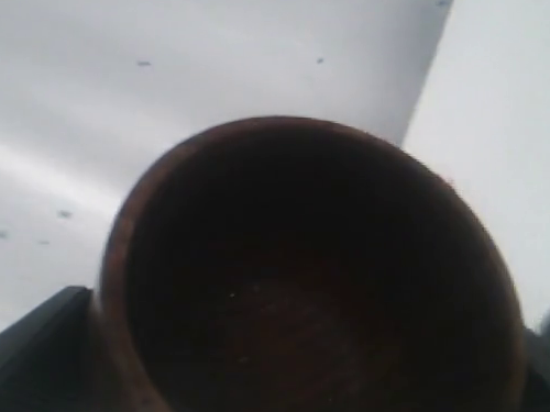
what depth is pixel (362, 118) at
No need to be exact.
59 centimeters

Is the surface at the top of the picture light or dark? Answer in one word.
Light

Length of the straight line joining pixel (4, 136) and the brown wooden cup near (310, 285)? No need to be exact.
46 centimeters

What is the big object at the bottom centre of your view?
It looks like a round brown cup or bowl with a dark inside, seen from above.

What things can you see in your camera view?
I can see a round brown cup-like container, a pale surface with small dark specks, and dark parts at the lower left and right edges that may be my gripper.

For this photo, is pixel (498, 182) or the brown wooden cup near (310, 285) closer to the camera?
the brown wooden cup near (310, 285)

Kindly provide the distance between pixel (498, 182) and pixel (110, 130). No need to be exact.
36 centimeters

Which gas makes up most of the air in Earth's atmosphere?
Nitrogen

